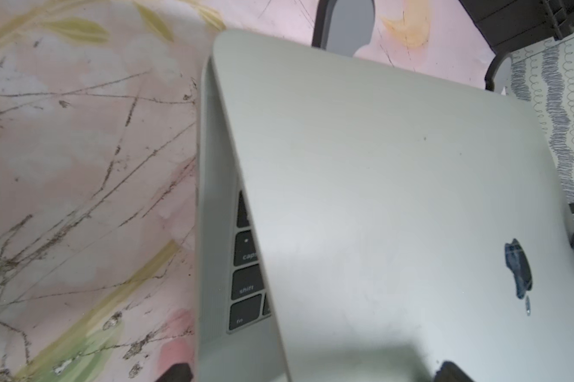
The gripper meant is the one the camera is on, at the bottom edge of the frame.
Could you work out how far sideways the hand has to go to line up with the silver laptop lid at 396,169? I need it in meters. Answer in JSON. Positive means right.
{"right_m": 0.034}
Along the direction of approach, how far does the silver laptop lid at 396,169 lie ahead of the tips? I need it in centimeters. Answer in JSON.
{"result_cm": 5.0}
